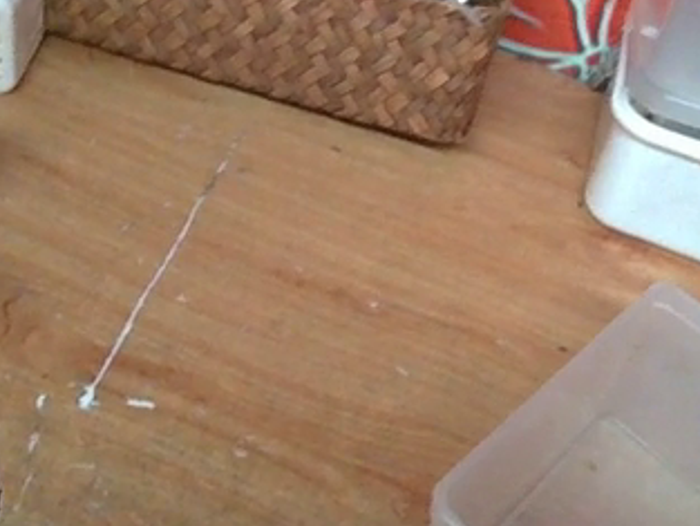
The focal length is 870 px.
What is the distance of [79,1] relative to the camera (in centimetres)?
45.7

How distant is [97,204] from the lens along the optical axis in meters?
0.400

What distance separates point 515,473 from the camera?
303mm

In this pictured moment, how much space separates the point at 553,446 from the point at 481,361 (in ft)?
0.198

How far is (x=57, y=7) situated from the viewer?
0.464 metres

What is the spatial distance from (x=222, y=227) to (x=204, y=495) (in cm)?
13.4

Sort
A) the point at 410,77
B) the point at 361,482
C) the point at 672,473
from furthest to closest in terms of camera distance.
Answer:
the point at 410,77 > the point at 672,473 > the point at 361,482

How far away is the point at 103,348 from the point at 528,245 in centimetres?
21.2

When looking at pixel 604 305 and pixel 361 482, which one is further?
pixel 604 305

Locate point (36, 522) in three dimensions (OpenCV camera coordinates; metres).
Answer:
(-0.100, 0.082, 0.296)

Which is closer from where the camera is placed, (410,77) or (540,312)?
(540,312)

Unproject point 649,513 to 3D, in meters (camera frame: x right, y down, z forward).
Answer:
(0.115, 0.095, 0.340)

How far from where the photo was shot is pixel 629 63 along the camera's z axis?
0.433 m

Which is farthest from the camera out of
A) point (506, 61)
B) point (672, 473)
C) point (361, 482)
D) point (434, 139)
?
point (506, 61)

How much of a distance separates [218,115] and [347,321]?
0.150m

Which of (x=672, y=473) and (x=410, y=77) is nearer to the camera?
(x=672, y=473)

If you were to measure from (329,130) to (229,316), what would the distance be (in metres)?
0.145

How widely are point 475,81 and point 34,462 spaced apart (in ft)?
0.882

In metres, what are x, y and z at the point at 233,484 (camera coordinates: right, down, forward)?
(-0.040, 0.076, 0.318)

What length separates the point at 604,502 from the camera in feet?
1.117

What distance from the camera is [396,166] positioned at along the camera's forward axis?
46.4 centimetres

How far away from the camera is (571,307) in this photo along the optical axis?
0.414 meters

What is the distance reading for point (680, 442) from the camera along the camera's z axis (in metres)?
0.351
